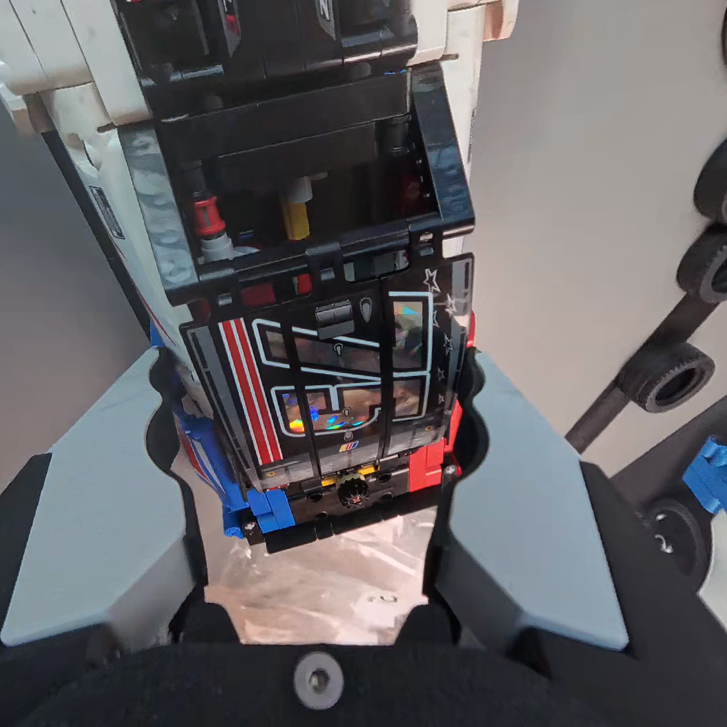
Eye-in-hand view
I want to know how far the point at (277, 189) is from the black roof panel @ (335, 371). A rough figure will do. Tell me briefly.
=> Somewhere around 2 in.
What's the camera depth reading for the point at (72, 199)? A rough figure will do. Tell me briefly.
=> Looks like 5 in.
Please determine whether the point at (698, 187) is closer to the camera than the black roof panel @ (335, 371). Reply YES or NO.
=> NO
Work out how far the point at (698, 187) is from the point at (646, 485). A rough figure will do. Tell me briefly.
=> Looks like 9 in.
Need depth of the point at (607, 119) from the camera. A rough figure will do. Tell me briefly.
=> About 7 in.
